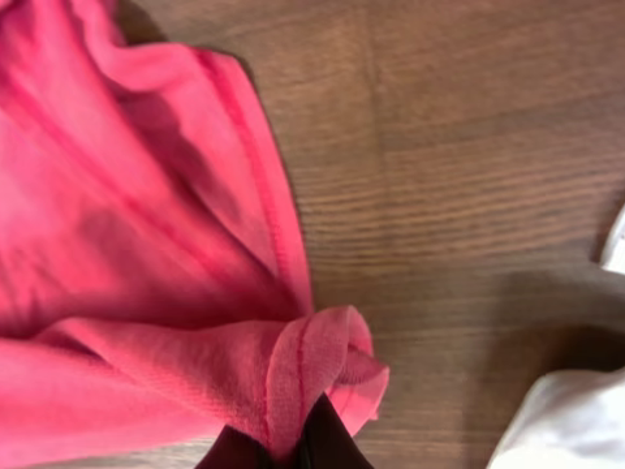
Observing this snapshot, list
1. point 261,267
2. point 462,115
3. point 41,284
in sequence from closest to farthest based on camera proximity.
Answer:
point 462,115 → point 261,267 → point 41,284

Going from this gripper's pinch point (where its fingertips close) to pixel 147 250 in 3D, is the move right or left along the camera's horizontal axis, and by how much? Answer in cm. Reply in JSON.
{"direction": "left", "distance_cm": 7.1}

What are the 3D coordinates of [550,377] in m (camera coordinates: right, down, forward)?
(0.087, 0.052, 0.158)

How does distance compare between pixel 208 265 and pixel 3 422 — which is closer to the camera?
pixel 208 265

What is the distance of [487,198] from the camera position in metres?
0.162

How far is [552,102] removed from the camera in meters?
0.155

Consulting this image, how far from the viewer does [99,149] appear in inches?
7.41

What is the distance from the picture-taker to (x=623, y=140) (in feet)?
0.498

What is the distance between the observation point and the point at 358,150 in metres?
0.170

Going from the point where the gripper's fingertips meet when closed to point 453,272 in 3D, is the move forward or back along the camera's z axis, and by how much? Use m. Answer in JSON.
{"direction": "forward", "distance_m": 0.073}

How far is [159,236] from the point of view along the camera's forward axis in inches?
7.42

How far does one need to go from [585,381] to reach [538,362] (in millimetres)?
24

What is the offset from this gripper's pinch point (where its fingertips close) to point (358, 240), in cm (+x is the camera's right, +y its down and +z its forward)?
(2.4, -3.2, 7.9)

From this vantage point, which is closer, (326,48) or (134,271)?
(326,48)

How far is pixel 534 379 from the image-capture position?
16.7 cm

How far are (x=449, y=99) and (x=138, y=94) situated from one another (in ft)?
0.431

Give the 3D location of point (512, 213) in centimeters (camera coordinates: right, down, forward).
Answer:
(7.5, -0.8, 16.1)

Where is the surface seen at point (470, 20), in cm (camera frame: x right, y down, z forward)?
(5.8, -7.8, 15.6)

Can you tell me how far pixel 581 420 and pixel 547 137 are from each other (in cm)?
9.6

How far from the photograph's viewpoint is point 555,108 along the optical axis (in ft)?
0.508

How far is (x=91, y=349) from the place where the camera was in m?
0.192

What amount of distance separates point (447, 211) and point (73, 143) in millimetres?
169

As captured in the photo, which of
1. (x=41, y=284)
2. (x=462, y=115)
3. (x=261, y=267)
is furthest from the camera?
(x=41, y=284)

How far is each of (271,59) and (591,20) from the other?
0.379 feet

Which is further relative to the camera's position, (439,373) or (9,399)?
(9,399)

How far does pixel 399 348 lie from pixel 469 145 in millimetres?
85

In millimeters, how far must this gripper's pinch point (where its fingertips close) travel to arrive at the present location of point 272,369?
11
